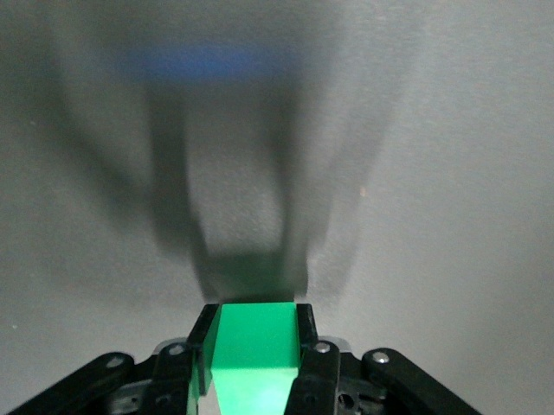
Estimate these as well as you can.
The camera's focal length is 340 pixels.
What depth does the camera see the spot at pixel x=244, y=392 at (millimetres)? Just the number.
129
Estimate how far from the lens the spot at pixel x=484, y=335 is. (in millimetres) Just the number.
179
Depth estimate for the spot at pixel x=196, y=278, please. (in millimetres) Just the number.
150
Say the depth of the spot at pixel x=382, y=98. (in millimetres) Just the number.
113
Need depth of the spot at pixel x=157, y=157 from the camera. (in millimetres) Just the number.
120
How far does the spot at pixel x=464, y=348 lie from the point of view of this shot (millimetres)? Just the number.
185
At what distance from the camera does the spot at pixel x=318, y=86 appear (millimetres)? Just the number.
110
